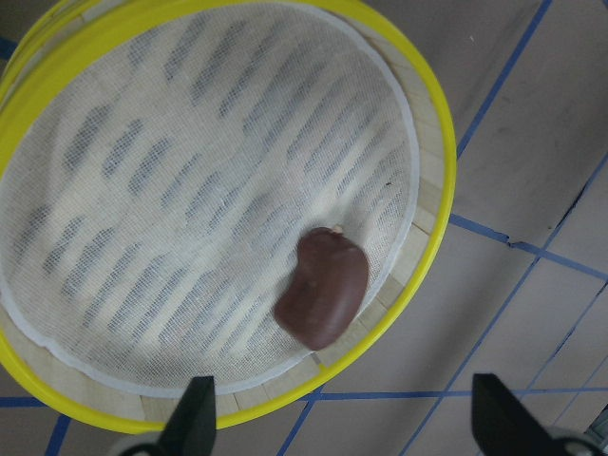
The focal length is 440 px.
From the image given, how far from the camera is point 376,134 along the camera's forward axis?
9.61 inches

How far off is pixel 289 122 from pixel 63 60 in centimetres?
10.6

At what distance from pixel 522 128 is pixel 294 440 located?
41.9cm

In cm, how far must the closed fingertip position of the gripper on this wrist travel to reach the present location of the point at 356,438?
47.1

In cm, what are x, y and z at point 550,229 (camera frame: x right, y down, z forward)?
(30.2, -0.1, 54.5)

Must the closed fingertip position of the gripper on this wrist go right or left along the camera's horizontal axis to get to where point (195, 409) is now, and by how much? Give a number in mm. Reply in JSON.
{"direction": "left", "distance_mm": 44}

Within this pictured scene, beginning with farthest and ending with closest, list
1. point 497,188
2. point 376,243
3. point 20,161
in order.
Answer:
1. point 497,188
2. point 376,243
3. point 20,161

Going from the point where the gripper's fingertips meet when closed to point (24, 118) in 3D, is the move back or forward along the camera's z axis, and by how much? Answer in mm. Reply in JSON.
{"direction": "back", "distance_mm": 22}

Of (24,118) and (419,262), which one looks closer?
(24,118)

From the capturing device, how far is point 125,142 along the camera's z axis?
7.43 inches

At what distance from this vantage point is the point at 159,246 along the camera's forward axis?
0.718 feet

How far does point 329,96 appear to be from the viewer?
0.221 m

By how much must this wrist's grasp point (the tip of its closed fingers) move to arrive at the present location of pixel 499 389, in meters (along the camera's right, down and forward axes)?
(0.045, -0.010, -0.029)

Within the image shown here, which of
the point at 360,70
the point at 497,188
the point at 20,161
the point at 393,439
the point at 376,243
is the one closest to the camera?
the point at 20,161

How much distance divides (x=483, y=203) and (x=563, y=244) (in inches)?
7.89

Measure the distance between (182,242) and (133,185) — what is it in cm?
4.0

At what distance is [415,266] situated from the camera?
26.5 centimetres

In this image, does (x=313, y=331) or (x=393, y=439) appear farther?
(x=393, y=439)

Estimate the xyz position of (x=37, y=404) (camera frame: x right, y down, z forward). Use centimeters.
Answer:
(-20.3, 13.2, 33.2)

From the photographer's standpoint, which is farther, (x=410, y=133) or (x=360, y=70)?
(x=410, y=133)

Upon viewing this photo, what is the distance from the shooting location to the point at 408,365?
0.547 metres

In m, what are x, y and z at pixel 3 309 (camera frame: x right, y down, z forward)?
(-0.121, 0.032, 0.174)

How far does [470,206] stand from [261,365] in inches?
11.24

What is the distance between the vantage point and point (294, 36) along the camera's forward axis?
194mm

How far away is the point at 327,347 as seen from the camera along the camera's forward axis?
0.274 meters

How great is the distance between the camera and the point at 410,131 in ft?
0.802

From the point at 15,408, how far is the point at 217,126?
0.279 meters
